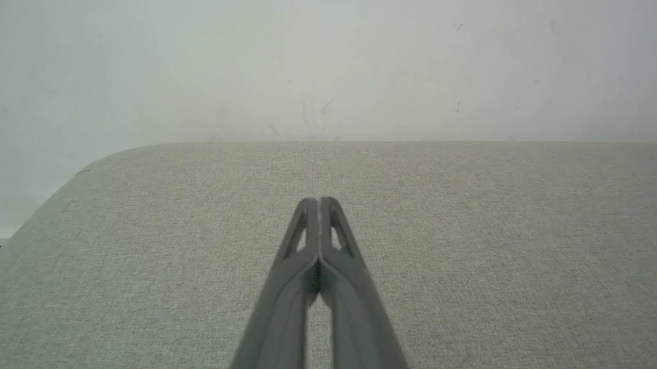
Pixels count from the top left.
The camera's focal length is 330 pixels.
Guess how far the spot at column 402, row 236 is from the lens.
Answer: around 10.7 in
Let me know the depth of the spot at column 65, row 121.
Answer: around 22.8 in
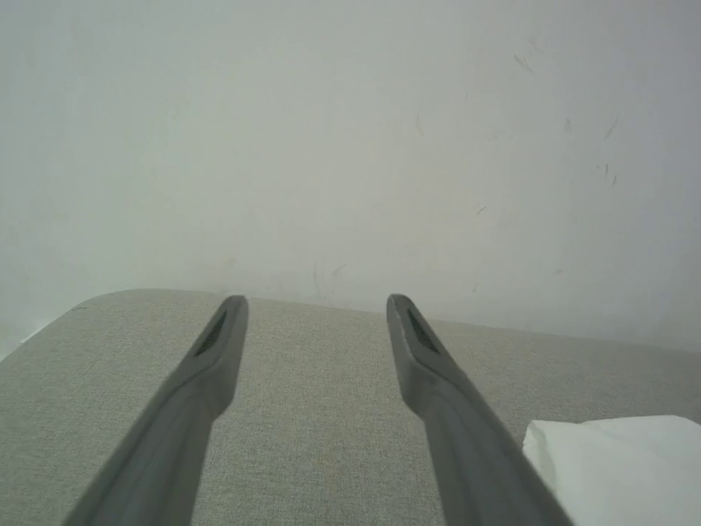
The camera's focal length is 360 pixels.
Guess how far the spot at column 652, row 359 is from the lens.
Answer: around 17.1 in
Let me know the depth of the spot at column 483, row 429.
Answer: around 2.5 in
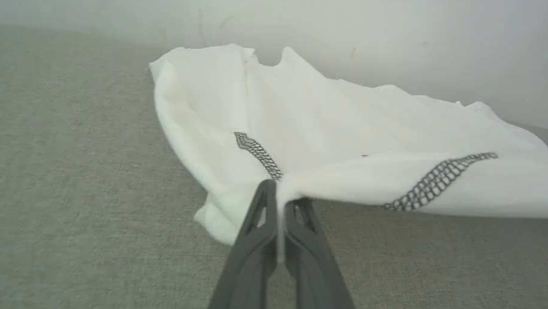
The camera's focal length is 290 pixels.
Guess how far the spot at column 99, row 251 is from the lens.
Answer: around 6.4 in
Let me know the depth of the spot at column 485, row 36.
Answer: around 19.8 in
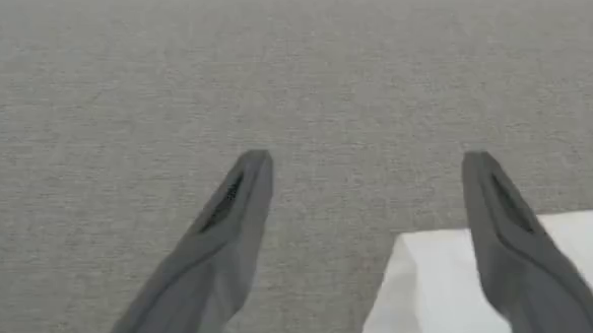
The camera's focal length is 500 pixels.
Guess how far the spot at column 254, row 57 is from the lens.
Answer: around 13.1 in
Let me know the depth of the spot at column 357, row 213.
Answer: around 9.4 in
